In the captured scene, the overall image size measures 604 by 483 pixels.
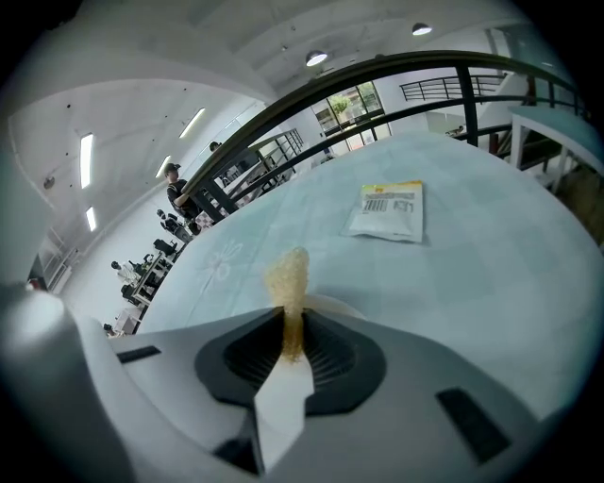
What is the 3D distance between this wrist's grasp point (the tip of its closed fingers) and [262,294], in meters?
0.09

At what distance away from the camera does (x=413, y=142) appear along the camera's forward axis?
0.778ft

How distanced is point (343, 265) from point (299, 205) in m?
0.19

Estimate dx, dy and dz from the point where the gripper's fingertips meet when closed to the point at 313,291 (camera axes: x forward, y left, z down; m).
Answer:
(0.042, -0.026, 0.006)

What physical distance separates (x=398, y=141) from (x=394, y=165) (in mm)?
147

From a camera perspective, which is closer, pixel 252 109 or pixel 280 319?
pixel 280 319

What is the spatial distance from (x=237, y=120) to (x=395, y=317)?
18.280 feet

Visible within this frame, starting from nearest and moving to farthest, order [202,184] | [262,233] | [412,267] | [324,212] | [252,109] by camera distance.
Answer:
[412,267] → [324,212] → [262,233] → [202,184] → [252,109]

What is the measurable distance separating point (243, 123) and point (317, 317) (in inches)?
216.11

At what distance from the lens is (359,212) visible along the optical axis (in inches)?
7.35

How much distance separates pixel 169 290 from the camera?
414 millimetres

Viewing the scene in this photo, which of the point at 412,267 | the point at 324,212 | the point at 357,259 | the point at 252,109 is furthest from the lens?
the point at 252,109

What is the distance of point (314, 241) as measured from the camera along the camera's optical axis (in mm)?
203

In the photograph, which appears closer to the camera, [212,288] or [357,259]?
[357,259]

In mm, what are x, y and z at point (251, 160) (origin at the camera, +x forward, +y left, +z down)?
(2683, 927, -1619)

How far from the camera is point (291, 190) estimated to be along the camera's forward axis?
1.302 feet

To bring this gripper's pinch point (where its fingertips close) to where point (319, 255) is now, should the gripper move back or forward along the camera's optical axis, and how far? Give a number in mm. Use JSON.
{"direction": "forward", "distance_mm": 73}

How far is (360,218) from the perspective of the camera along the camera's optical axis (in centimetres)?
17.7

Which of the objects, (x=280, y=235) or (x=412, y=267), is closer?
(x=412, y=267)

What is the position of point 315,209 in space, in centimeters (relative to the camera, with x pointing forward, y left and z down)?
(25.6, -3.6, -5.2)

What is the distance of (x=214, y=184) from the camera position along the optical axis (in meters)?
0.72

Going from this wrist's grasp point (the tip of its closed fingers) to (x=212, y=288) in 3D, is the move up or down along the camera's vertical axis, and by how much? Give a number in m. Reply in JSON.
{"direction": "down", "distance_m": 0.051}

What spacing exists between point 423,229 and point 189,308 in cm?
43.5

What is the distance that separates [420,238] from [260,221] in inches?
12.94

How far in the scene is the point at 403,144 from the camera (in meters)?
0.25

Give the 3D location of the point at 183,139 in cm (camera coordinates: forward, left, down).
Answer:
(349.8, 385.4, -340.7)

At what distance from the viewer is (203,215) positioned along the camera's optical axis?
5.879ft
